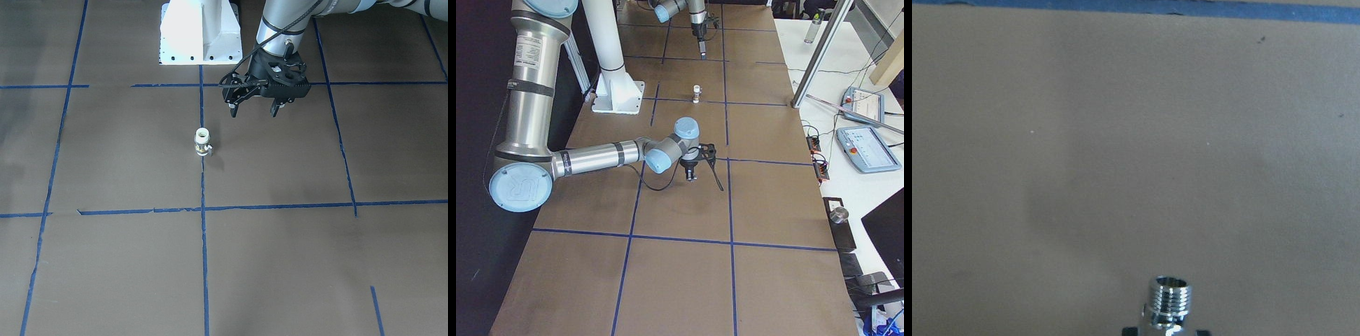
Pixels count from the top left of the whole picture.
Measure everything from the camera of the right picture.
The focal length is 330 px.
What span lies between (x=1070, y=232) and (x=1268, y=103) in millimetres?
147

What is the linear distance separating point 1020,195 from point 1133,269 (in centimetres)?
8.4

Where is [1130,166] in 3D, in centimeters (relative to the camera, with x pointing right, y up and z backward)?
(-0.3, 0.1, -20.8)

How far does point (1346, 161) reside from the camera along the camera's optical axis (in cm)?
20.5

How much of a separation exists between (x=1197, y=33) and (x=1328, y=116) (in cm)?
9.6

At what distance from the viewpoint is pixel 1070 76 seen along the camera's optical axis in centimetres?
20.5

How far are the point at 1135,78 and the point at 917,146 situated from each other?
0.465 feet

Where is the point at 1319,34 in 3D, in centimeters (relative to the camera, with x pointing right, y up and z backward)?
(11.2, 8.2, -20.3)

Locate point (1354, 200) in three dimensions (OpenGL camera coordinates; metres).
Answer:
(0.135, -0.020, -0.205)

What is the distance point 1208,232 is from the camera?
0.21 metres

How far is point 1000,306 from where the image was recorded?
211mm

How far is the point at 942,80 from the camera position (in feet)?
0.68

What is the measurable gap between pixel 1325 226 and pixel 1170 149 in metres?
0.11

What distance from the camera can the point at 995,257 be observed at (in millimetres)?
210

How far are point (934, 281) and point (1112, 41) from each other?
18.7 cm

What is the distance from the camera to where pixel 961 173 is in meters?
0.21

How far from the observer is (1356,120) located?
204 millimetres

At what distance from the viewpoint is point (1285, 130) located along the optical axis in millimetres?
206
